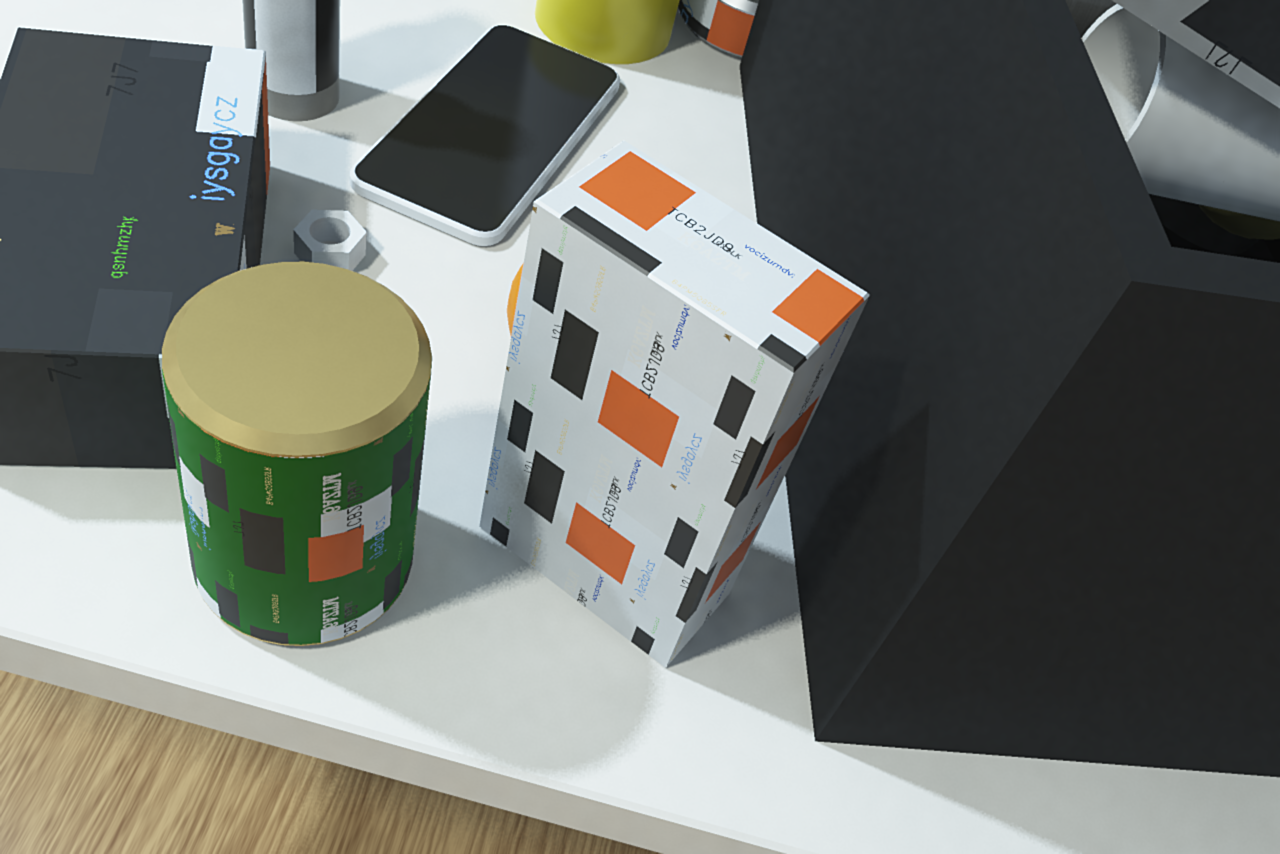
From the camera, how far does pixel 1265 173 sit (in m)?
0.460

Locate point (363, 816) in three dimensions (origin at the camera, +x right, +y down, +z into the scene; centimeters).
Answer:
(-24.5, 34.5, 108.9)

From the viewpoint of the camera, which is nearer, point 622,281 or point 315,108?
point 622,281

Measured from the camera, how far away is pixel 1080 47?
31.6cm

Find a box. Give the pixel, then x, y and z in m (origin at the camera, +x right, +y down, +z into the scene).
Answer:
(654, 393), at (0.004, -0.009, 0.349)

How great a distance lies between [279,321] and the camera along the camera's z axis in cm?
35.0

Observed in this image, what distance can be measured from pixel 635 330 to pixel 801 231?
19.6cm

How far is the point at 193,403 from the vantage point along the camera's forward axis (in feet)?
1.075

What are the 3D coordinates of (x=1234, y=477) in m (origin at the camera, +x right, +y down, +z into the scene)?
(0.150, 0.013, 0.310)

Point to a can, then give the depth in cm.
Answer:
[298, 446], 32.6 cm

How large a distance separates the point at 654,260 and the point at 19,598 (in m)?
0.239

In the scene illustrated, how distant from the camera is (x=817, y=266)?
0.339m

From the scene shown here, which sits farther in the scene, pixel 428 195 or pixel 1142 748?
pixel 428 195

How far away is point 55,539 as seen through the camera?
415 millimetres

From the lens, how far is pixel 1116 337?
0.270m

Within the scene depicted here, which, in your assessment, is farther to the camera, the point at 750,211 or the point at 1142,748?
the point at 750,211

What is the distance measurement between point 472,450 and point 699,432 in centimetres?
15.1

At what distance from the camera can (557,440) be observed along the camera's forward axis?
39.0cm

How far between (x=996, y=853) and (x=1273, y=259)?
403 mm
